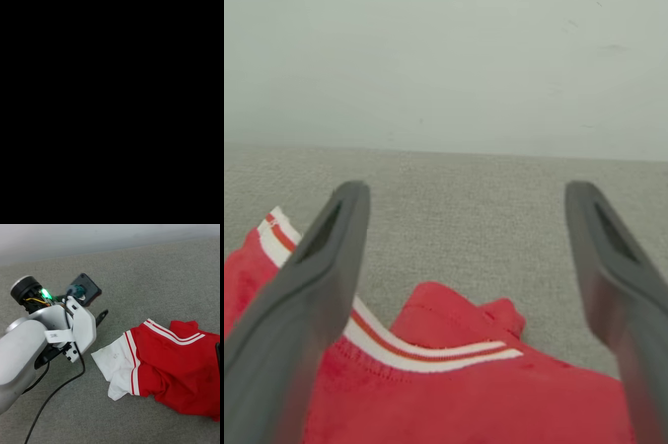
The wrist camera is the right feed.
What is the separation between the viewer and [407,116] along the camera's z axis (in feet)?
2.084

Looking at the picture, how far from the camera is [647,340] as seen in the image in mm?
74

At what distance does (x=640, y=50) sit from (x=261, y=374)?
1.927 feet

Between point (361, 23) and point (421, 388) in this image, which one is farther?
point (361, 23)

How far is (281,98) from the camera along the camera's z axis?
2.110 feet

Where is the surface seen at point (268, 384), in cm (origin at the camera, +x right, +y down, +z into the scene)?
(-2.4, 2.2, 7.1)

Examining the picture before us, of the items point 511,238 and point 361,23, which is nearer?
point 511,238

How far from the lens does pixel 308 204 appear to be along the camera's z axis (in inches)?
15.09

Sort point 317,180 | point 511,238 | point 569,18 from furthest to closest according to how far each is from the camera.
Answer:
1. point 569,18
2. point 317,180
3. point 511,238

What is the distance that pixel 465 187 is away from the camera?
1.345 ft

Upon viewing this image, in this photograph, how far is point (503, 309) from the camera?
0.255 meters

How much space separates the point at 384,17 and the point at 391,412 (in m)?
0.493

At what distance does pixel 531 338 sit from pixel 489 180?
7.01 inches

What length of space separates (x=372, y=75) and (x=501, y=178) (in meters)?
0.274

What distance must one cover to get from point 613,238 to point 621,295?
0.014 m

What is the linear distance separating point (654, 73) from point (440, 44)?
25.8 centimetres

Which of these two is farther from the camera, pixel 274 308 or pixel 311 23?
pixel 311 23

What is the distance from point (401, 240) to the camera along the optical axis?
0.344 meters

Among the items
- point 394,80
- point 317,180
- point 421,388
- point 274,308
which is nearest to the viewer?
point 274,308

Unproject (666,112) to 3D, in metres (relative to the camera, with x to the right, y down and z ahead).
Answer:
(0.272, -0.135, 0.590)

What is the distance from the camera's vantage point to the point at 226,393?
6.8cm

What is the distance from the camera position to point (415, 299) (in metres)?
0.262

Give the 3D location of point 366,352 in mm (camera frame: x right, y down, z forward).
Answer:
(-33, 54, 213)
